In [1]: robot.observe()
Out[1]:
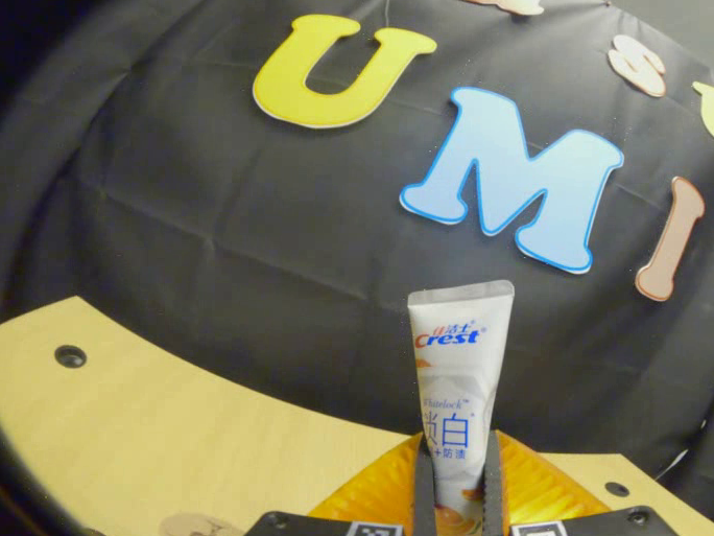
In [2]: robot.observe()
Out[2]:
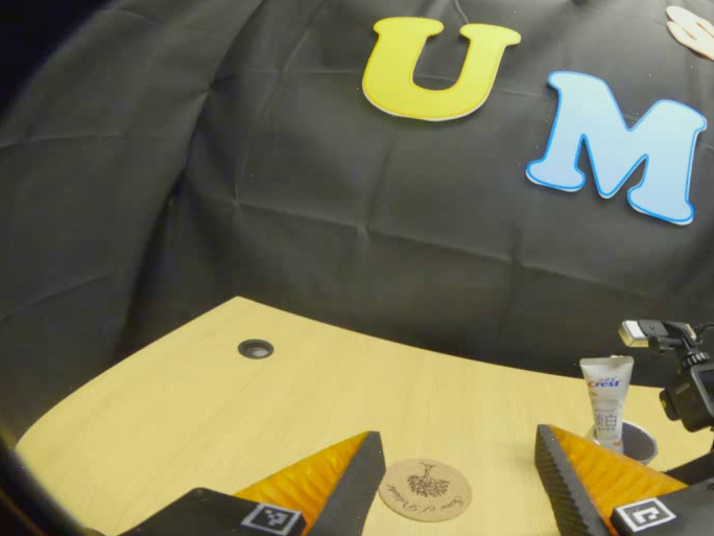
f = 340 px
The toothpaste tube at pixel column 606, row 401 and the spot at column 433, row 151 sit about 64.7 cm from each other.
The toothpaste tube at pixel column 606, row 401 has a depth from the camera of 24.3 cm.
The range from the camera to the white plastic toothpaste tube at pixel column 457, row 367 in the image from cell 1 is 10.0 cm.
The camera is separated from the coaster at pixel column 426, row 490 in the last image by 30.0 cm.
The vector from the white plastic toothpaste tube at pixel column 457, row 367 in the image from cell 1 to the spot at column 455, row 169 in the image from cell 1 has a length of 59.7 cm.
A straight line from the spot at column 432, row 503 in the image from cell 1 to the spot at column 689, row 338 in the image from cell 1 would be 106.2 cm long.
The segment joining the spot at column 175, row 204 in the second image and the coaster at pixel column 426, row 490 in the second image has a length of 107.0 cm.
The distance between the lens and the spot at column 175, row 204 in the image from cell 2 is 95.9 cm.
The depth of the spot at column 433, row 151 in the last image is 69.7 cm.
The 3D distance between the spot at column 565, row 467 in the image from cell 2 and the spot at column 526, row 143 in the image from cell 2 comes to 73.4 cm.
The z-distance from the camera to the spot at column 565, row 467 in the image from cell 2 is 8.4 cm.
